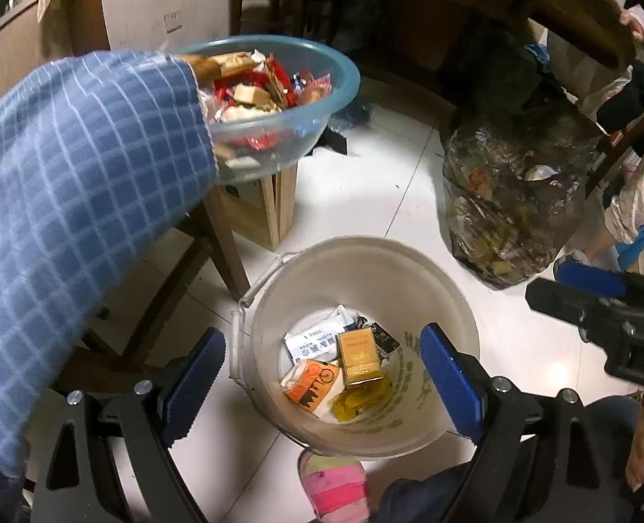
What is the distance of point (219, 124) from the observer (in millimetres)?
213

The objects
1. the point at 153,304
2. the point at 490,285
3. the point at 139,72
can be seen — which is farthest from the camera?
the point at 490,285

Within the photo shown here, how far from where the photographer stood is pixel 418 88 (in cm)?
73.6

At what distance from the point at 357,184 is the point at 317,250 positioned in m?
0.46

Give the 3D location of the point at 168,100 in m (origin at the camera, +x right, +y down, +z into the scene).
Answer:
(-0.079, -0.083, 0.106)

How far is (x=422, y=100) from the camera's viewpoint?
0.77 meters

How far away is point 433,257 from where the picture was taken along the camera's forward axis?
63.5 cm

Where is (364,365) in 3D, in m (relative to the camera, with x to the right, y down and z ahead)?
(0.066, 0.162, 0.397)

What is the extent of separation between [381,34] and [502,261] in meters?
0.94

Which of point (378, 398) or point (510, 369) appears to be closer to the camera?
point (378, 398)

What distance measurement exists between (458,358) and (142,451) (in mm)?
101

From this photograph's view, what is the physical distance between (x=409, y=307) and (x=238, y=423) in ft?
1.21

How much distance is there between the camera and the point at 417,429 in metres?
0.26

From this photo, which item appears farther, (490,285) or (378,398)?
(490,285)

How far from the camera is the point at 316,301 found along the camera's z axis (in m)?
0.45

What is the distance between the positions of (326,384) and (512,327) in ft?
1.69

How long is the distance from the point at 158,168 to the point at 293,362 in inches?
15.03

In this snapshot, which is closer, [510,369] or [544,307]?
[544,307]

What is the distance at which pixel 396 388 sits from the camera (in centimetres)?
41.5

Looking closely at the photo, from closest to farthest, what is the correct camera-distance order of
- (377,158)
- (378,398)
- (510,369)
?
(378,398)
(510,369)
(377,158)

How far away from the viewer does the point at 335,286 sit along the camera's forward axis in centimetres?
42.1

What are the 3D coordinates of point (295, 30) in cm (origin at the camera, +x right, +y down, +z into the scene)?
(-11.7, -99.8, 85.3)

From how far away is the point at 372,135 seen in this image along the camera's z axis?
835 mm
